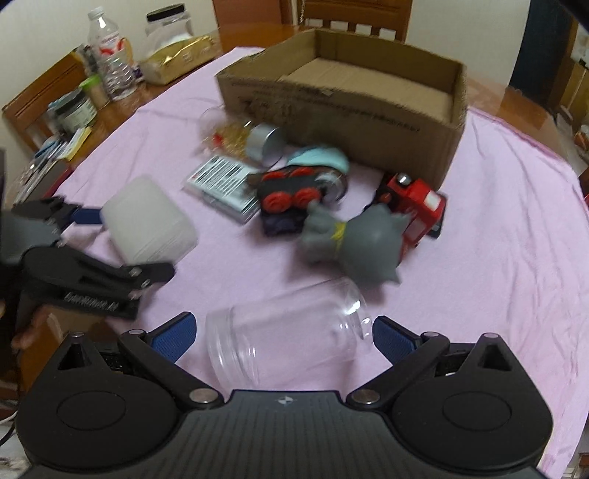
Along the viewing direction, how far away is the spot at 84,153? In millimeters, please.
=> 336 mm
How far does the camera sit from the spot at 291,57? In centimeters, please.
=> 32.9 cm
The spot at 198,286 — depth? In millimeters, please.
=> 208 mm
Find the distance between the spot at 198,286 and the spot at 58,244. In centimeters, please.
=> 11.6 cm
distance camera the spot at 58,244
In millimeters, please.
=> 144 mm
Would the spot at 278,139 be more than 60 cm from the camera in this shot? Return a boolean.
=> false
